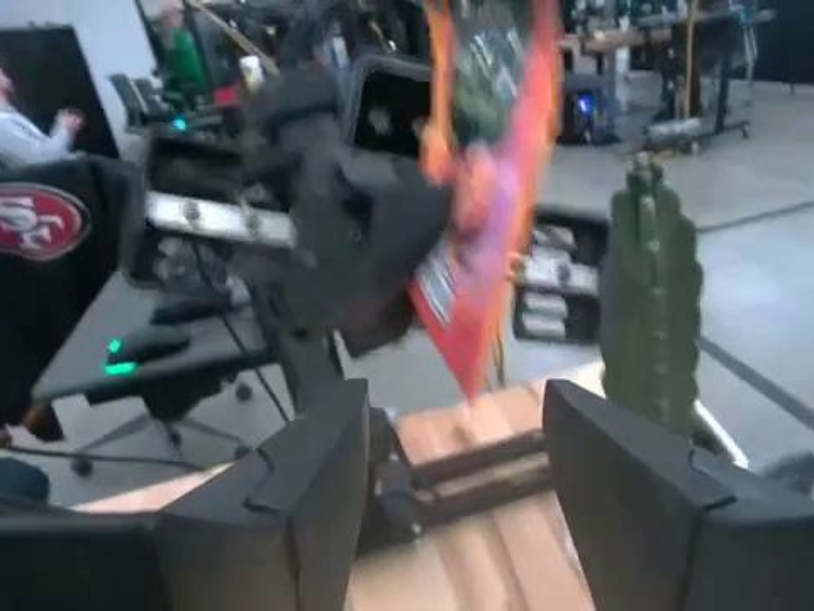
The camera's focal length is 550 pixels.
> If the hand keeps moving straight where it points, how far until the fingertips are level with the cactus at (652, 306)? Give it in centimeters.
24.8 cm
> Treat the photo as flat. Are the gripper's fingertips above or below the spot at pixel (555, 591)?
above
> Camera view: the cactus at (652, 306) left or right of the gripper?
right
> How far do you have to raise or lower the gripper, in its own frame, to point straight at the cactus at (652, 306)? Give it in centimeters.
down 7.2 cm
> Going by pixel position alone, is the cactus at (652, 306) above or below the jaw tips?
above
